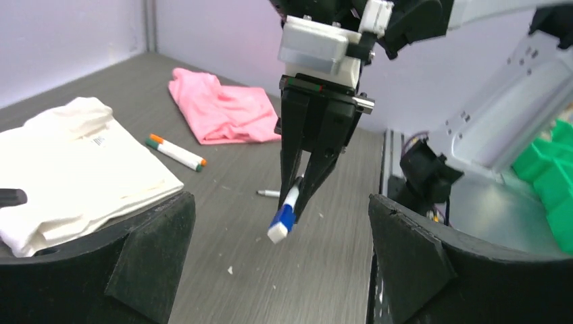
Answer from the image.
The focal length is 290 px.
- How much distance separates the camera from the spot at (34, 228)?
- around 0.331 m
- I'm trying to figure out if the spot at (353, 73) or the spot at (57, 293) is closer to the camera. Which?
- the spot at (57, 293)
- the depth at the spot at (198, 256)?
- around 0.395 m
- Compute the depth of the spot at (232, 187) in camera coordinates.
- around 0.508 m
